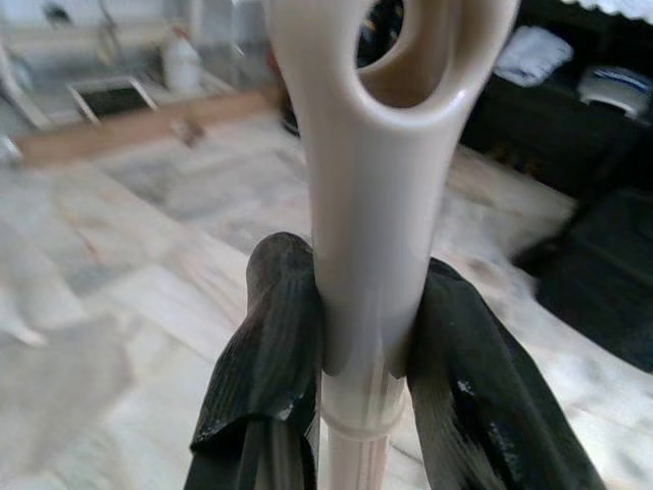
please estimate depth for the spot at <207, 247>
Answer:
44.4 inches
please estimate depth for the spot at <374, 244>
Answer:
2.6 inches
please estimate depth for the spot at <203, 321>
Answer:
37.4 inches
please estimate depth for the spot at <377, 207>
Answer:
2.4 inches
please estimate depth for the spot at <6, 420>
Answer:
29.9 inches
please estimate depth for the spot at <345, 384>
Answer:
3.5 inches
